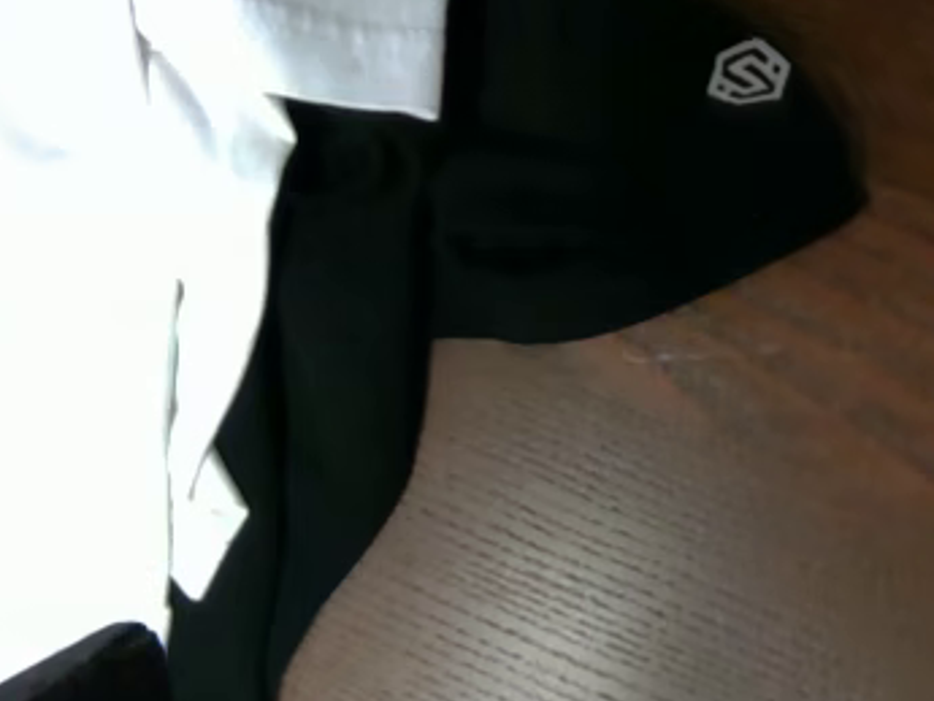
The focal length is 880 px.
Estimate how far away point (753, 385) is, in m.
0.22
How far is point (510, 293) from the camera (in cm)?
22.0
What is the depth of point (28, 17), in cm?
20.5
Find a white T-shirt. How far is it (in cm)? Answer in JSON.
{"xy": [4, 139], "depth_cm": 21.7}
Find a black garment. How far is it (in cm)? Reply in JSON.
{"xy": [529, 220], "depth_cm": 21.0}
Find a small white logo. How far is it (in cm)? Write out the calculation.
Location: (751, 71)
Edge pixels: (713, 71), (789, 71)
Apparent size = 789 - 713 = 76 px
Actual size ≈ 1.7 cm
Distance from the camera = focal length × actual size / apparent size = 880 × 1.7 / 76 = 19.7 cm
